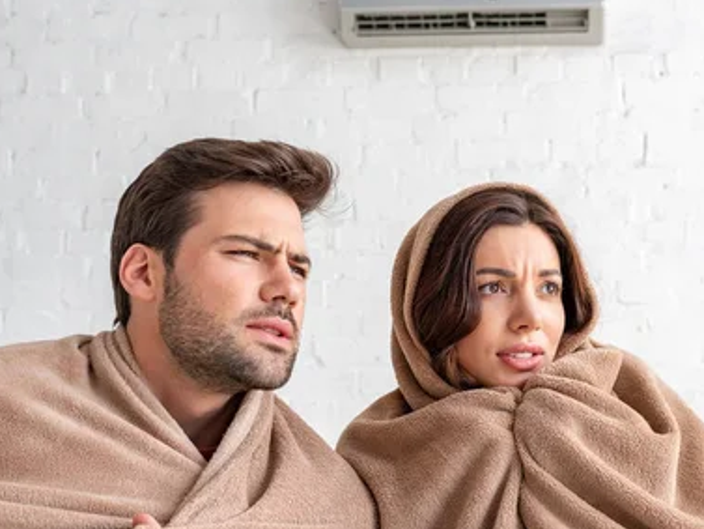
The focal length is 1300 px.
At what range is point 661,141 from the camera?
3.61m

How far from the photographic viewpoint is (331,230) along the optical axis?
3716 millimetres

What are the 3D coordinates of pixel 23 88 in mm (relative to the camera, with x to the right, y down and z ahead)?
(-976, -522, 3908)

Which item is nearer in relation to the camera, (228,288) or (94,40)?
(228,288)

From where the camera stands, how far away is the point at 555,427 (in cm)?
184

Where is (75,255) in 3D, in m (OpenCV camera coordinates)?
(-0.81, -0.03, 3.84)

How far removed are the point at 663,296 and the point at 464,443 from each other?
1.82 m

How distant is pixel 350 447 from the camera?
2.14 meters

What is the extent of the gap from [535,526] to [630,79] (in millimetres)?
2133

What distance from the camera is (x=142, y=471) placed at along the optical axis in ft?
6.15

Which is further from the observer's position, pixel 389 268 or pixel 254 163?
pixel 389 268

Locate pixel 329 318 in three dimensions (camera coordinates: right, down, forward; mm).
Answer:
(-63, 154, 3692)

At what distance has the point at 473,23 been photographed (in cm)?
365

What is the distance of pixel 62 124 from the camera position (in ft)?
12.7

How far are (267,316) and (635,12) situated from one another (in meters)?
2.04

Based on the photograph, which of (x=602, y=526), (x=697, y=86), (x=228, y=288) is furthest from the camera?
(x=697, y=86)

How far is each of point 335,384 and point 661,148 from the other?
1135mm

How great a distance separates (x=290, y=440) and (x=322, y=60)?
193 cm

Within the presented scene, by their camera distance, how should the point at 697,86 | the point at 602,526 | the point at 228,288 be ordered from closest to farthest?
the point at 602,526 → the point at 228,288 → the point at 697,86

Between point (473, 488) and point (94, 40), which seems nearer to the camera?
point (473, 488)

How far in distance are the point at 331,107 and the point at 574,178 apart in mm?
728

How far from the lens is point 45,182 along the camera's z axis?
3871 mm

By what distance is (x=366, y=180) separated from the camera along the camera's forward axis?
371cm
